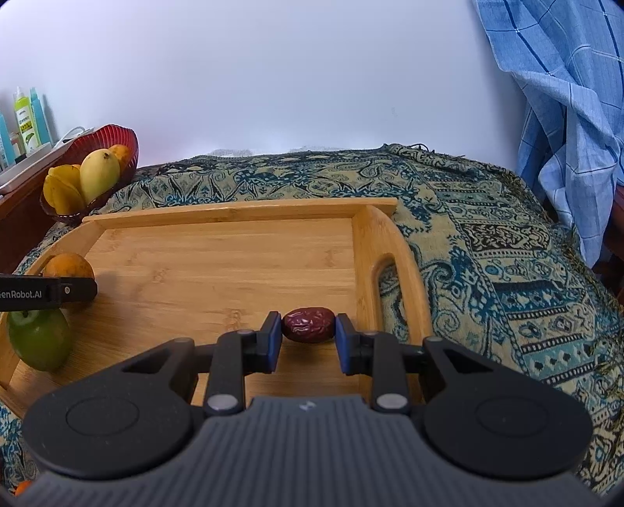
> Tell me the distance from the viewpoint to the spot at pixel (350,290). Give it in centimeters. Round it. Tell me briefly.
Depth: 21 centimetres.
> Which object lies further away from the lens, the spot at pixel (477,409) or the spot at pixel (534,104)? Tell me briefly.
The spot at pixel (534,104) is farther.
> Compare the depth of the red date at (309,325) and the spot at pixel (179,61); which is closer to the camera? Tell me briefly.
The red date at (309,325) is closer.
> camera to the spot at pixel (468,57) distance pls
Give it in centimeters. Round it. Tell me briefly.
The spot at pixel (468,57) sits about 42 centimetres away.
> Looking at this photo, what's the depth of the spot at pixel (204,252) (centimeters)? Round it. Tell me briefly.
That's 25 centimetres.
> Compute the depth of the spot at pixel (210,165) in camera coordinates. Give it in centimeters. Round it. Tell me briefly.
It's roughly 49 centimetres from the lens.
